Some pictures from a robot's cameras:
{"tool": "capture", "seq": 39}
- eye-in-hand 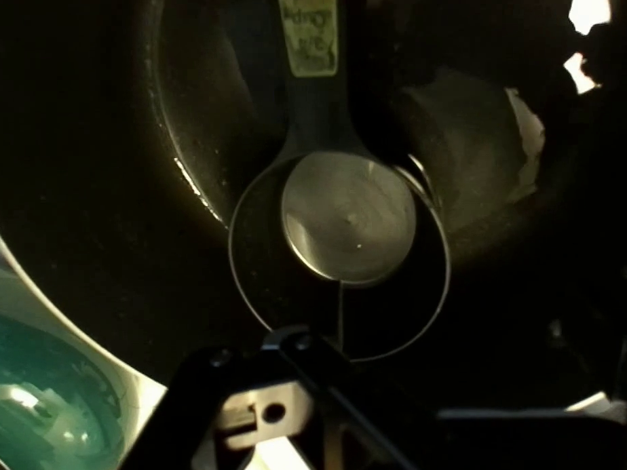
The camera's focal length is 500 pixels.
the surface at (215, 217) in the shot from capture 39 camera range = 21.5 centimeters
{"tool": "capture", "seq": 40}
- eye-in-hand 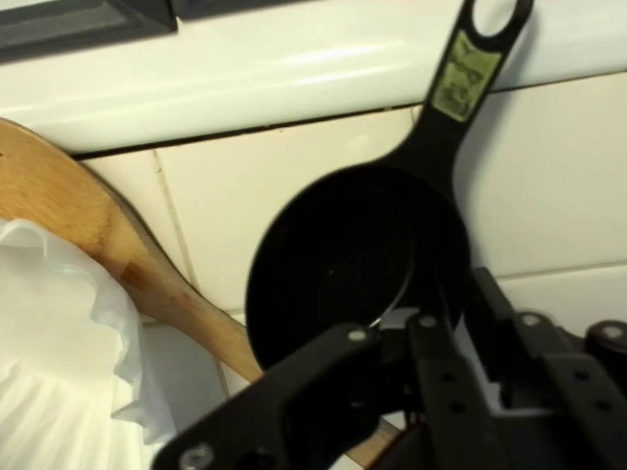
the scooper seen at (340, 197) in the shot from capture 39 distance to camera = 22.8 centimeters
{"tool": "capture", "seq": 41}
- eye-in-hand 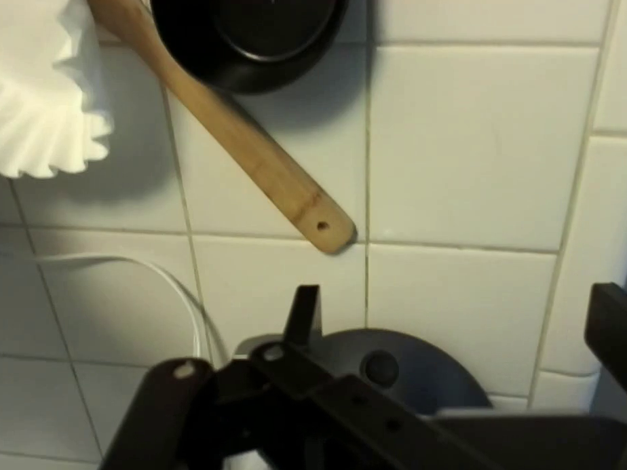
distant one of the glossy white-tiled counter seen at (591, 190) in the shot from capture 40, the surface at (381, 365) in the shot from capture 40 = The glossy white-tiled counter seen at (591, 190) in the shot from capture 40
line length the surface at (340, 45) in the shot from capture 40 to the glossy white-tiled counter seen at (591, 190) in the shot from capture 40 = 12.0 centimeters
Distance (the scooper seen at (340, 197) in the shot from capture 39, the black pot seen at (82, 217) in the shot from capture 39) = 10.5 centimeters
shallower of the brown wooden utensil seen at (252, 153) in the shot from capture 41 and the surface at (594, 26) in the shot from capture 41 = The surface at (594, 26) in the shot from capture 41
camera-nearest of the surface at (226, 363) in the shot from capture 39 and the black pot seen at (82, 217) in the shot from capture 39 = The surface at (226, 363) in the shot from capture 39
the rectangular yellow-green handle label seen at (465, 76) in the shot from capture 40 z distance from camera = 17.9 centimeters
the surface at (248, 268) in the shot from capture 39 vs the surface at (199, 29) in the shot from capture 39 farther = The surface at (248, 268) in the shot from capture 39
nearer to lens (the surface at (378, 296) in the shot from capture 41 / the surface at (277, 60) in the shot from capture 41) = The surface at (277, 60) in the shot from capture 41
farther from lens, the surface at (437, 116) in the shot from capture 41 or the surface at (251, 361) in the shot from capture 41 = The surface at (437, 116) in the shot from capture 41
